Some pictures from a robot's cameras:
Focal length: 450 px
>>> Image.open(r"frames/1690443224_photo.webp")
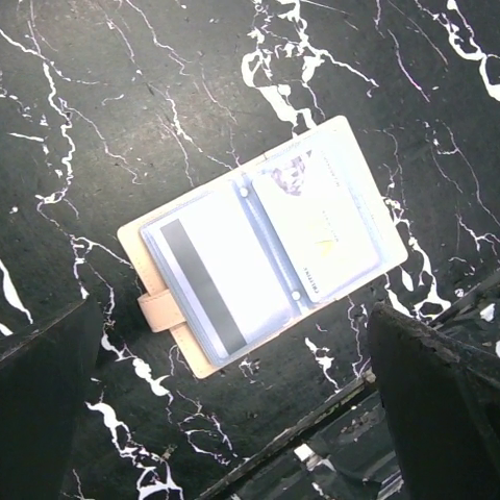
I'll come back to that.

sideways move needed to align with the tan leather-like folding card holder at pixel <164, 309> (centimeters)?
From here, 4.0 centimeters left.
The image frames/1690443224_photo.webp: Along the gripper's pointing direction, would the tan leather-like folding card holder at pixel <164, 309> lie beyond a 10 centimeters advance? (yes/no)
no
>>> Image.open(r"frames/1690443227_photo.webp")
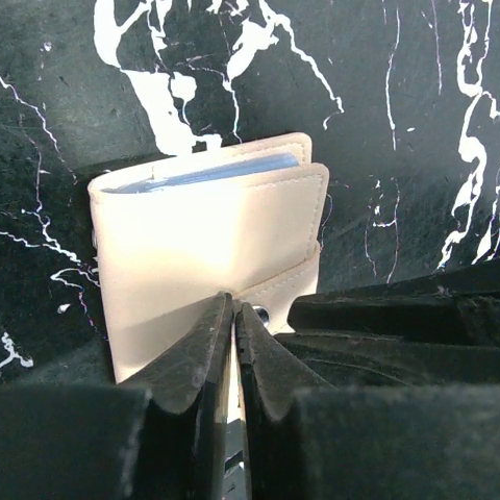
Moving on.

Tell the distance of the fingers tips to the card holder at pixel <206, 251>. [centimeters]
About 2.4 centimeters from the card holder at pixel <206, 251>.
